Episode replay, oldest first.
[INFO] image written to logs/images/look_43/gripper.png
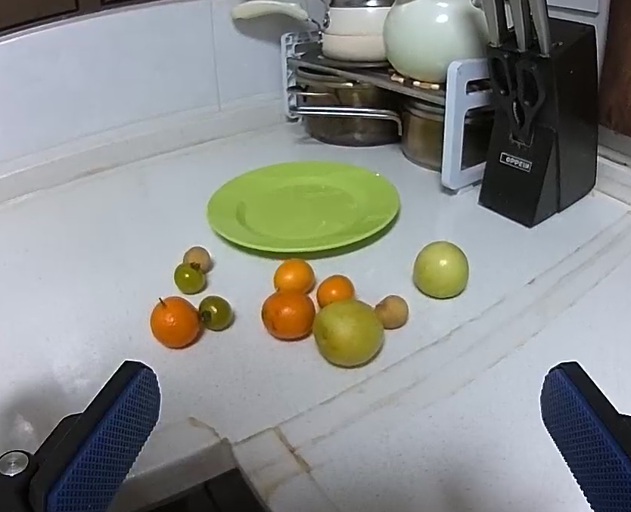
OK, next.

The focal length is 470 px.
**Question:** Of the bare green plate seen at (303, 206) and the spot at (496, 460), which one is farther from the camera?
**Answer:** It's the bare green plate seen at (303, 206).

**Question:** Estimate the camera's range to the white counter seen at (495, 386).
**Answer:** Its depth is about 31 cm.

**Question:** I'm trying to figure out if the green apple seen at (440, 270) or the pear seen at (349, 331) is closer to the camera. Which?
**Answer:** The pear is nearer.

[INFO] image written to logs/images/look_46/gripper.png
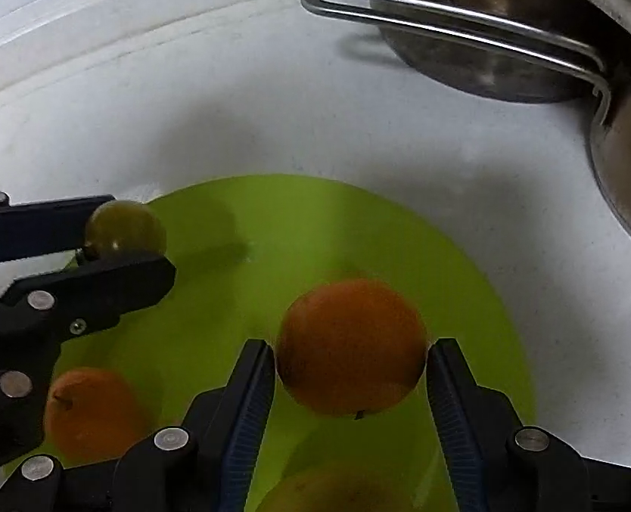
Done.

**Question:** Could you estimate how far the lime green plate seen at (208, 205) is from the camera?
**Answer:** Maybe 22 cm.

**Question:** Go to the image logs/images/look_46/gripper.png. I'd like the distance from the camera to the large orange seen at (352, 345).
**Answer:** Close to 10 cm.

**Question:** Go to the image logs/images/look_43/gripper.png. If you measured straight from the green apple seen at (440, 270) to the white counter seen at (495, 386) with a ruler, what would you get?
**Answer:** Approximately 11 cm.

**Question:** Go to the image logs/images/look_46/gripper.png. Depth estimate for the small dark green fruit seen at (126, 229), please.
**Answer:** That's 14 cm.

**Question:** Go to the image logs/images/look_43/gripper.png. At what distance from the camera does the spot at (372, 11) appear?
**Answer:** About 62 cm from the camera.

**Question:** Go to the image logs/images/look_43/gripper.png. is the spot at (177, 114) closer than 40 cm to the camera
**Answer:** no

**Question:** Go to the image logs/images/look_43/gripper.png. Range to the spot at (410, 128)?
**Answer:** It's about 64 cm away.

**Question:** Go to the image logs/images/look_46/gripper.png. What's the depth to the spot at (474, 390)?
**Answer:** The camera is 9 cm from the spot at (474, 390).

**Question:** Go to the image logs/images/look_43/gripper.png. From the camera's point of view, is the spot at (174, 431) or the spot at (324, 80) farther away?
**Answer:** I think the spot at (324, 80).

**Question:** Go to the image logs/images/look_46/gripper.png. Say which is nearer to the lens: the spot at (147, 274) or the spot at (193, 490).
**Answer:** Looks like the spot at (193, 490).

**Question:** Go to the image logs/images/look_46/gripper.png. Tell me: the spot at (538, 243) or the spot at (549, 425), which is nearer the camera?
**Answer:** The nearer one is the spot at (549, 425).

